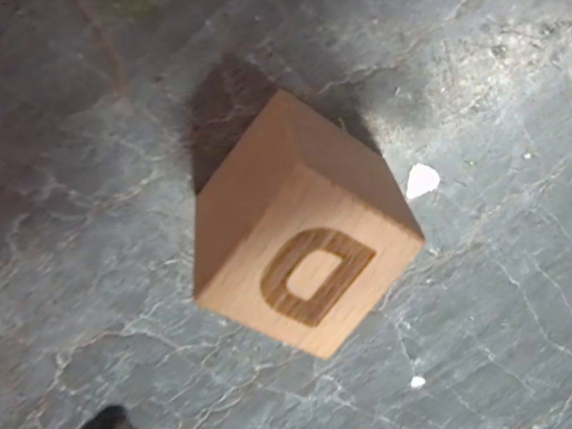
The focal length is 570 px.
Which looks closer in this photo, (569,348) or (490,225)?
(490,225)

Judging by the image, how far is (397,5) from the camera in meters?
0.11

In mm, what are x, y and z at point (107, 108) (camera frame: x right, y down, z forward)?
(-33, -19, 114)

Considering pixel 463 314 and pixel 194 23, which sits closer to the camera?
pixel 194 23

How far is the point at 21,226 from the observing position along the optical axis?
0.12m

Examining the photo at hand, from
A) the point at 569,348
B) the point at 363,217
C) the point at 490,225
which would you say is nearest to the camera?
the point at 363,217

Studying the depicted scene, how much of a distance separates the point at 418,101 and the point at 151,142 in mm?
55

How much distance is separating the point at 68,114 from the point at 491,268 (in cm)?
10.6

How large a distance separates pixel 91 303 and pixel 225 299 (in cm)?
4.6

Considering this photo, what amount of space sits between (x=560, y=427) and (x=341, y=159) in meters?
0.14

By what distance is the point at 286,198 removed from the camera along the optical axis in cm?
9.4

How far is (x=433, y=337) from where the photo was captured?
0.16 m

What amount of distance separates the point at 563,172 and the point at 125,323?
109 millimetres

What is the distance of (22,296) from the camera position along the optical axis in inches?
5.29

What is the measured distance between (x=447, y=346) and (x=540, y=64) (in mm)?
80

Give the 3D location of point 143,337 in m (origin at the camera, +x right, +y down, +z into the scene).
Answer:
(-0.030, 0.025, 0.145)

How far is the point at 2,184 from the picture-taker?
4.73 inches

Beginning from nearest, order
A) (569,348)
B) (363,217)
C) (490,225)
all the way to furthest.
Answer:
(363,217) → (490,225) → (569,348)

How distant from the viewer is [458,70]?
0.12m

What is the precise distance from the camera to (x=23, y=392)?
148mm

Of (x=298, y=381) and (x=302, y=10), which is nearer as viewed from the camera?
(x=302, y=10)

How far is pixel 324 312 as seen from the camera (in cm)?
10.8

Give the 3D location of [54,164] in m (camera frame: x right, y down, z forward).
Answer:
(-0.043, -0.010, 0.119)
